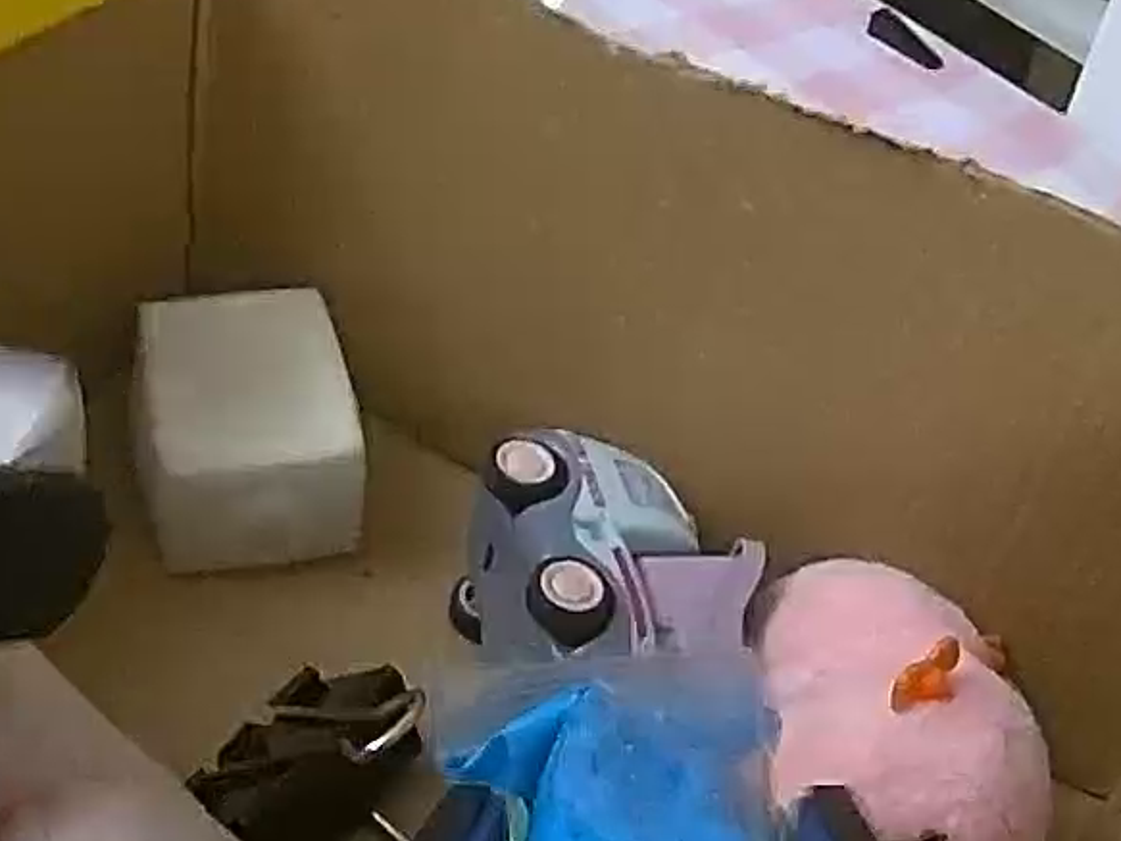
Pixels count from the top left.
Question: Is the 3 cm opening of the gripper too small for the white block seen at (247, 408)? Answer in JSON.
Answer: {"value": true}

Question: right or left: where does the white block seen at (247, 408) have to go to get to the pink plush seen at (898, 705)? Answer in JSON.
Answer: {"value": "right"}

Question: Is the toy car positioned on the right or on the left of the yellow-rimmed cardboard box seen at (193, 79), as seen in the image? Answer in JSON.
Answer: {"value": "right"}

Question: Which way, up or down in the image, would the toy car have to slide to end up at the white block seen at (247, 408)? Answer in JSON.
Answer: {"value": "up"}

